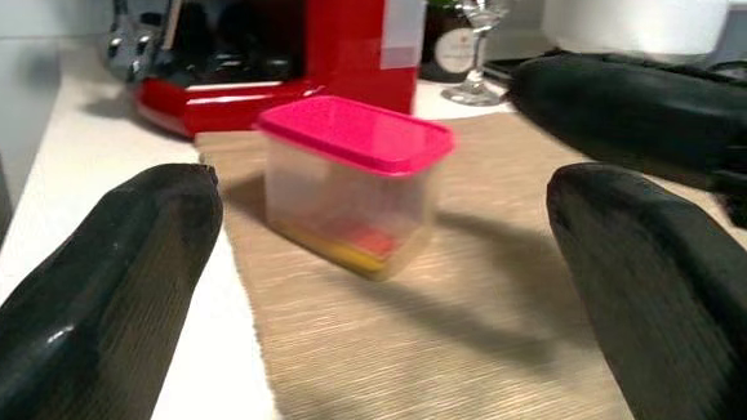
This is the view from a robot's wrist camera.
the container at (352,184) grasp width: 93 millimetres
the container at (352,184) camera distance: 253 millimetres
